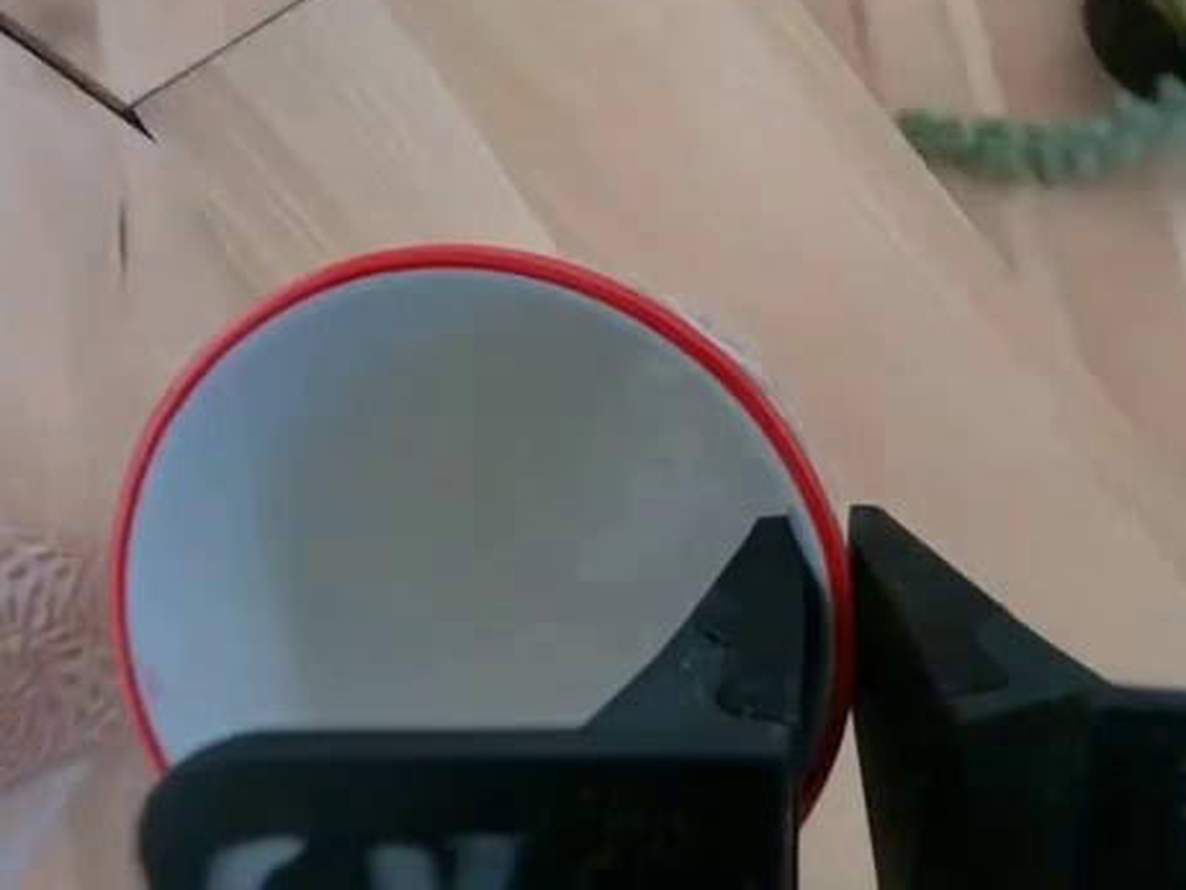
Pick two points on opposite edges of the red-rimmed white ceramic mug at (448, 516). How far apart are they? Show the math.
Physical size ≈ 8.5 cm
Endpoints: (124, 494), (843, 543)
Apparent size = sqrt((843 - 124)^2 + (543 - 494)^2) = 721 px
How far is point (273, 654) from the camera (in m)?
0.109
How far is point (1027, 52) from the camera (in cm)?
32.2
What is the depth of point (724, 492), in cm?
10.7
